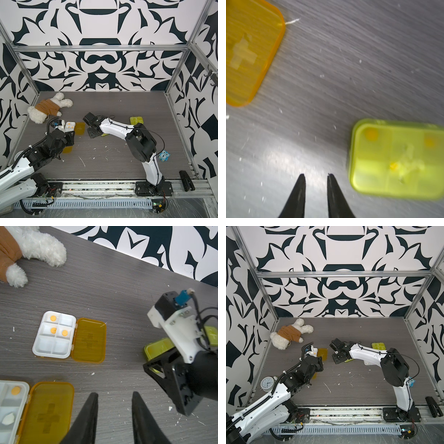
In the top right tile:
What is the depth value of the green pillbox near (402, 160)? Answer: about 14.0 centimeters
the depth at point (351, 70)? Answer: about 12.9 centimeters
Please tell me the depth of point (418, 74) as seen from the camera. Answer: about 13.6 centimeters
